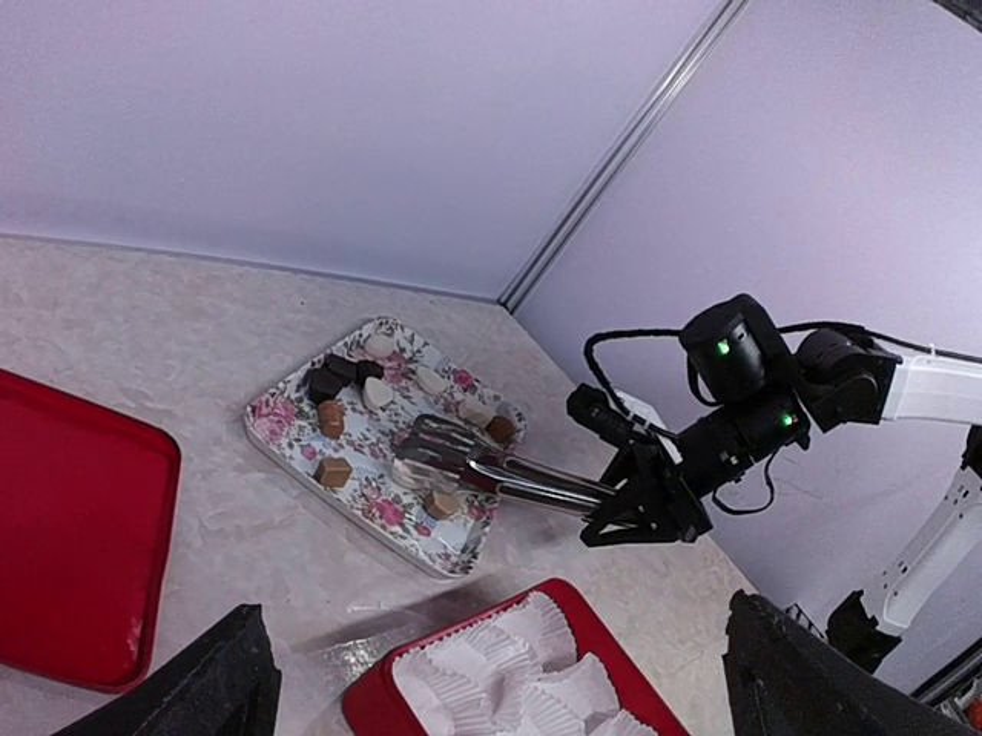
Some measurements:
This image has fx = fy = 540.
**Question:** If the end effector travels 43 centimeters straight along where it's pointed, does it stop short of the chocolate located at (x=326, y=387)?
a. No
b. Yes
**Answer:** a. No

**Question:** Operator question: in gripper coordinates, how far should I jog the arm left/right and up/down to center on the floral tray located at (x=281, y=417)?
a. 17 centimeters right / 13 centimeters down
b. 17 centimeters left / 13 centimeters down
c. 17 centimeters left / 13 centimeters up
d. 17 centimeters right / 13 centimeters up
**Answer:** b. 17 centimeters left / 13 centimeters down

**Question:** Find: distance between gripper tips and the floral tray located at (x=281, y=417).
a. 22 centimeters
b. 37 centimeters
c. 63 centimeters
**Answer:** b. 37 centimeters

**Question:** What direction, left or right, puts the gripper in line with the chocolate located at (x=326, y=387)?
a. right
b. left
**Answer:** b. left

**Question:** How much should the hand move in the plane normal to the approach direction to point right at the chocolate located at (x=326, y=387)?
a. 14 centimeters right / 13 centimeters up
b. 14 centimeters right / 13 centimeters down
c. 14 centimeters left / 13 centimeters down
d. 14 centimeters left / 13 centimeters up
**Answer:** c. 14 centimeters left / 13 centimeters down

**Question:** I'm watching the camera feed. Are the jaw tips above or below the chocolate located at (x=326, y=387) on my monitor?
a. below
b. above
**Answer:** a. below

